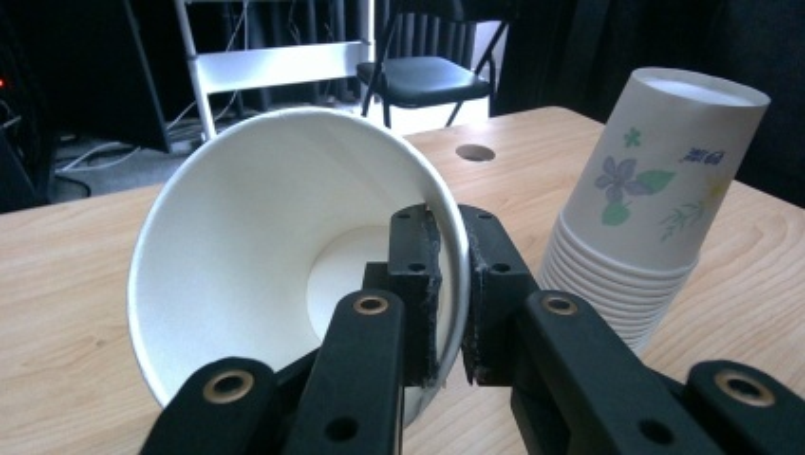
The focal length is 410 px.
Please report the distance between the lens and the top cup near <644, 203>.
7.2 inches
What does the top cup near <644, 203> measure lengthwise?
3.7 inches
